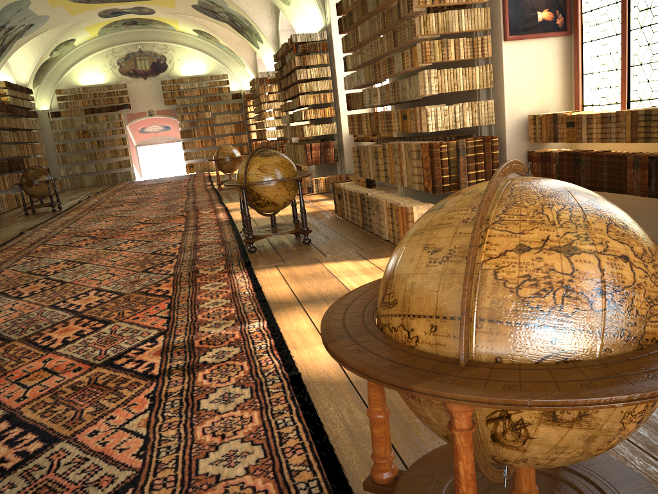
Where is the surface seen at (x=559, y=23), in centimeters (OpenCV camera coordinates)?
(269, -274, 665)

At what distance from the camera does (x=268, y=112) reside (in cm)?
2143

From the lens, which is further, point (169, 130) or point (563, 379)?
point (169, 130)

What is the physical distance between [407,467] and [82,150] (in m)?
30.4

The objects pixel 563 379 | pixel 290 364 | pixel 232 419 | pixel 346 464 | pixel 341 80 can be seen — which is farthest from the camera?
pixel 341 80

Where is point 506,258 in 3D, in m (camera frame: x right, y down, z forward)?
(0.46, 0.00, 1.47)

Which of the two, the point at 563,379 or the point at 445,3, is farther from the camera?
the point at 445,3

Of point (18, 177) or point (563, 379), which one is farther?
point (18, 177)

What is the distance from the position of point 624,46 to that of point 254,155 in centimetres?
466

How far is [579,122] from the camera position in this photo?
582cm

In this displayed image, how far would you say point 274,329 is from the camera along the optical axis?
4.74 m

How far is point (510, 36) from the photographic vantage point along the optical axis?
21.4 feet

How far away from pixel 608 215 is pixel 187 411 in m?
2.71

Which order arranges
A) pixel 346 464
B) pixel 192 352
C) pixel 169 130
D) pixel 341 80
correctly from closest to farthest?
pixel 346 464, pixel 192 352, pixel 341 80, pixel 169 130

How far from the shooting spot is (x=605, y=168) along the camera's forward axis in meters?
5.58

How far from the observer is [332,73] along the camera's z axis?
14233 mm

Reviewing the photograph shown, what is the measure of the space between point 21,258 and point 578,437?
9.95 meters

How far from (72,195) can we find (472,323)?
25342 millimetres

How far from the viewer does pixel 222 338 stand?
466 cm

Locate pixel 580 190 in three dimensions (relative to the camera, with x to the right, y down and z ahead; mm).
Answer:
(725, -195, 1642)

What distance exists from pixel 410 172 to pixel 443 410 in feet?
20.0

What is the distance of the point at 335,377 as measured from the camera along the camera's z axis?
12.3 feet

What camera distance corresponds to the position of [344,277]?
619cm
